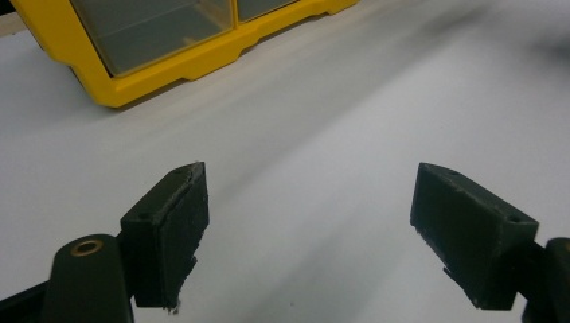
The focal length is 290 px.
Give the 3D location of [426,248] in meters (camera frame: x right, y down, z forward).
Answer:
(0.089, 0.055, 0.183)

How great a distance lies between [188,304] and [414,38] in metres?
0.336

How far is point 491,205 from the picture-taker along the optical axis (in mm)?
72

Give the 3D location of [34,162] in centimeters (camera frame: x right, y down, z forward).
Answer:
(-18.0, 0.0, 20.7)

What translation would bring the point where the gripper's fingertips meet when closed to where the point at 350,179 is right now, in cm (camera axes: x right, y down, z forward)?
(3.7, 0.5, 9.7)

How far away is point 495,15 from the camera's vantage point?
0.364 m

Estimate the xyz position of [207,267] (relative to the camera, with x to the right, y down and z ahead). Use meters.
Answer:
(-0.046, 0.062, 0.171)

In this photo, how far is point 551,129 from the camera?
0.250 meters

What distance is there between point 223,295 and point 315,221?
7.1cm

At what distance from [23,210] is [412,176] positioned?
0.264 m

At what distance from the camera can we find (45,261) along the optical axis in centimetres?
16.8

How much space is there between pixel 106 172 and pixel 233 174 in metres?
0.089

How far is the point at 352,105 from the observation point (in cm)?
25.5

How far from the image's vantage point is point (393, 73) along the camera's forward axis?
0.285 meters

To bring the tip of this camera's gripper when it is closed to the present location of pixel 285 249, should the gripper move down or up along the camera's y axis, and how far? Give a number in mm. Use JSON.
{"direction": "down", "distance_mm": 46}

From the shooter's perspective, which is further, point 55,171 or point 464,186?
point 55,171

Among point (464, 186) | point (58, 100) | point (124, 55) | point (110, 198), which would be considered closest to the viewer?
point (464, 186)

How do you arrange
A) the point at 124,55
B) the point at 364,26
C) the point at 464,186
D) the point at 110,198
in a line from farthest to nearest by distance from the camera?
the point at 364,26
the point at 124,55
the point at 110,198
the point at 464,186

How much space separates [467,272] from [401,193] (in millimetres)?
134

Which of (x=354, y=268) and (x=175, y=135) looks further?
(x=175, y=135)

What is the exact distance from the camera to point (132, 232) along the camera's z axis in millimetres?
65

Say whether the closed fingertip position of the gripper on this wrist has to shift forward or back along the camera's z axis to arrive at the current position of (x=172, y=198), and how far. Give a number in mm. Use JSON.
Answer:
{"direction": "back", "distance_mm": 40}

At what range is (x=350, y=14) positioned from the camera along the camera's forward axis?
347mm

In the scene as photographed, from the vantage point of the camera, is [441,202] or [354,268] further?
[354,268]

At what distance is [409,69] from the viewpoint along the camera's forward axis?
29.0cm

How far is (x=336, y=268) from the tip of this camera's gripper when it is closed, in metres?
0.085

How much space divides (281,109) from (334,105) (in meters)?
0.046
